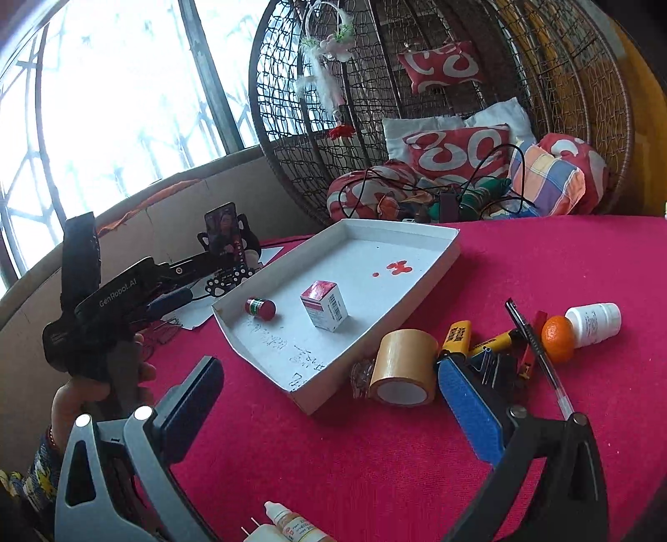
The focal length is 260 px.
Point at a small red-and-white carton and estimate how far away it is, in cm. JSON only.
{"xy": [324, 306], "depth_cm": 27.6}
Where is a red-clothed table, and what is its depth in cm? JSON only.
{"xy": [542, 267], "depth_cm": 24.4}
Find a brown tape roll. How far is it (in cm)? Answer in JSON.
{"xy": [402, 367], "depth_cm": 17.0}
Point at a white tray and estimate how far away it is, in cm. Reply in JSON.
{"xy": [434, 267], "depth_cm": 27.9}
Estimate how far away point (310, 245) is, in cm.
46.7
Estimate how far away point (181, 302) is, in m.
0.25
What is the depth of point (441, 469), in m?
0.13
